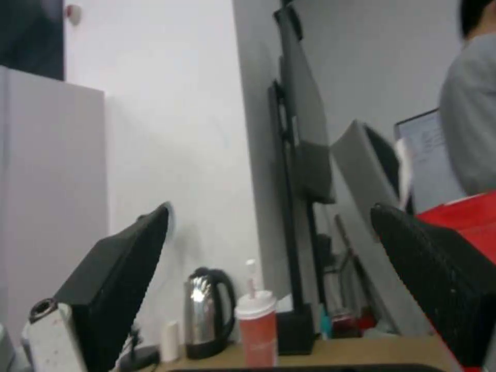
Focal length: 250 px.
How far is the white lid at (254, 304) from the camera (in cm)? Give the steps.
Real span ≈ 8.5 cm
Opposite edges: (234, 312), (275, 298)
Apparent span = √((275 - 234)² + (312 - 298)²) = 43 px
Distance = focal length · real span / apparent span = 250 · 8.5 / 43 = 49.4 cm
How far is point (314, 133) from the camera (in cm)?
124.9
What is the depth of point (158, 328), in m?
1.17
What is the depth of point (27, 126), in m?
1.17
